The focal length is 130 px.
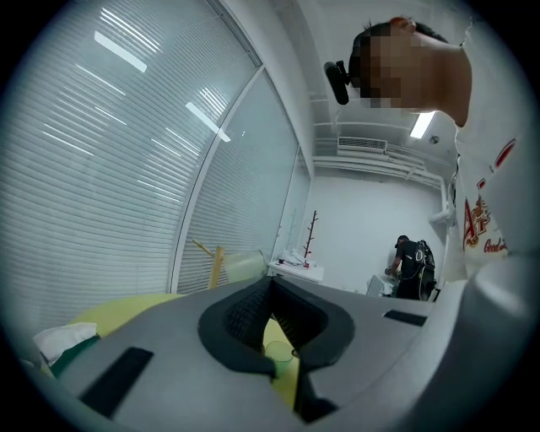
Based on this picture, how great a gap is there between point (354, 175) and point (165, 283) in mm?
3159

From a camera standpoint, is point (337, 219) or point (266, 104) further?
point (337, 219)

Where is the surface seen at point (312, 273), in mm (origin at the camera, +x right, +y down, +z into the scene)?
(447, 620, 1248)

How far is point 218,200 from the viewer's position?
0.673m

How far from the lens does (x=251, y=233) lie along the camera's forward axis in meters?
1.001

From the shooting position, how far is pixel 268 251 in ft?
4.361

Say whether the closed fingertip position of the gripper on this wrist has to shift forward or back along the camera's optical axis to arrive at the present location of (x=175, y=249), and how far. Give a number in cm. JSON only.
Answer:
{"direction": "forward", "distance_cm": 37.6}

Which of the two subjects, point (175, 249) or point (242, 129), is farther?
point (242, 129)

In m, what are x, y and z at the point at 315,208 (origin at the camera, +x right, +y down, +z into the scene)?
(0.884, -0.134, 2.437)

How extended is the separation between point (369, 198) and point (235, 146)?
2623 mm

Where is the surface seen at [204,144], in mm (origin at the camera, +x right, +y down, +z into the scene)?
(-321, -347, 533)

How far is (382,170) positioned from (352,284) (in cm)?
219.9

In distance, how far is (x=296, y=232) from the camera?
2164 millimetres

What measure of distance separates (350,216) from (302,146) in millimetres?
1583

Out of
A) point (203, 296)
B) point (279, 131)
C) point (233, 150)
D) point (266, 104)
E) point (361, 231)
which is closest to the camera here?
point (203, 296)

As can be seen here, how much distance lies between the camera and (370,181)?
219.3 centimetres

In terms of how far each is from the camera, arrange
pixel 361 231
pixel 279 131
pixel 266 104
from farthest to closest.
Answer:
pixel 361 231
pixel 279 131
pixel 266 104

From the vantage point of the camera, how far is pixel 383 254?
6.183 feet

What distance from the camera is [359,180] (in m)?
2.277

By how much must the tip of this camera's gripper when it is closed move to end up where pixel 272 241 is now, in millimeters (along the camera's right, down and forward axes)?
(10, 233, 1259)

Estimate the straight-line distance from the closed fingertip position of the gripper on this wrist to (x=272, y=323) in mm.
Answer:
550

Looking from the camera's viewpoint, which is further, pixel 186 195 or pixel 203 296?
pixel 186 195

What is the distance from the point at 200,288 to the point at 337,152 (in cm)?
272.6

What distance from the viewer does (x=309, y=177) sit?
91.76 inches

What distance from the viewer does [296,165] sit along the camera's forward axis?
1.627 metres

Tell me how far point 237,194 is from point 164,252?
52.5cm

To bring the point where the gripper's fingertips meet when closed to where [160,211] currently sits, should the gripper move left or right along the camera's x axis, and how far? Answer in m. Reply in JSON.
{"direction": "left", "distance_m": 0.457}
